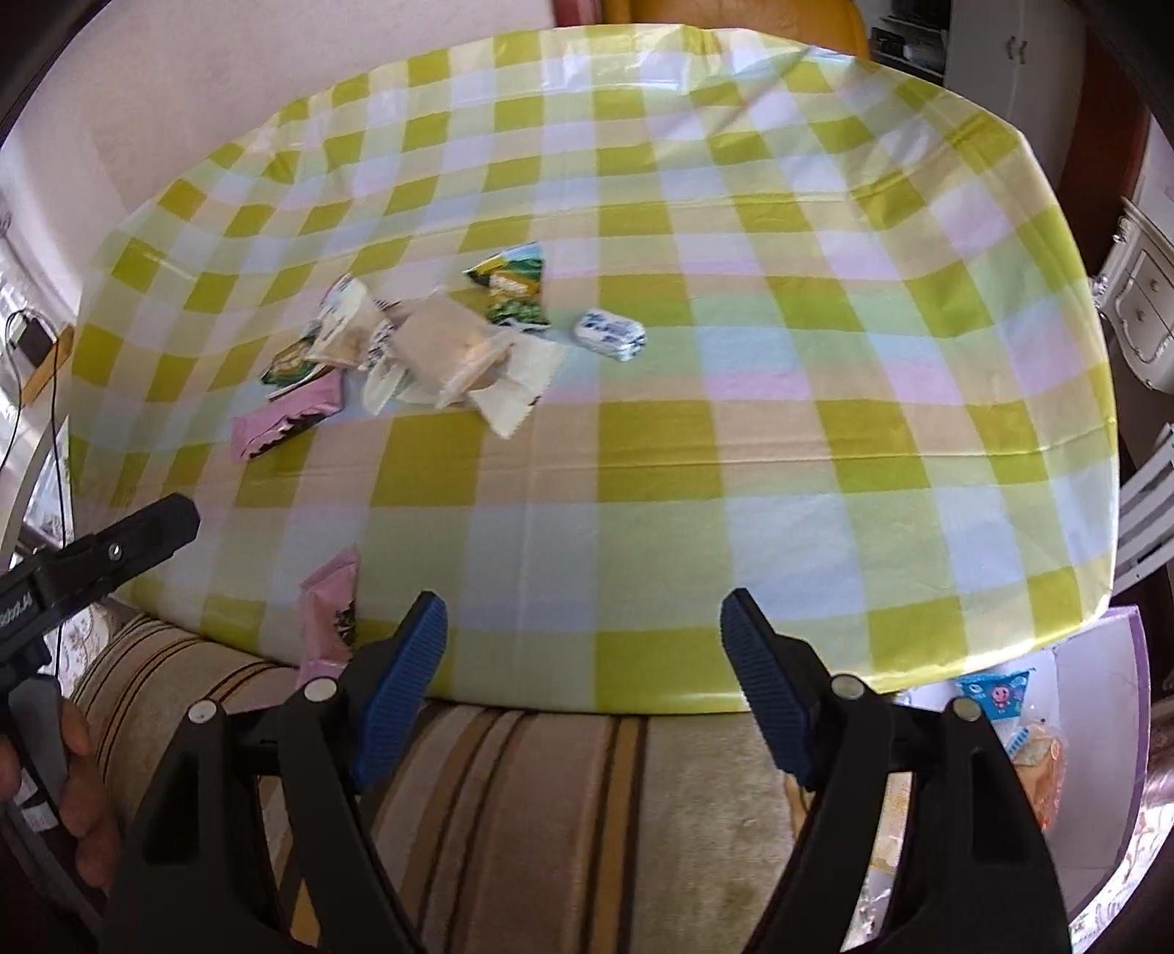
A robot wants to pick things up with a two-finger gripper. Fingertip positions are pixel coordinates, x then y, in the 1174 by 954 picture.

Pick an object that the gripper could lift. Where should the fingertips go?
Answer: [[573, 377], [641, 309]]

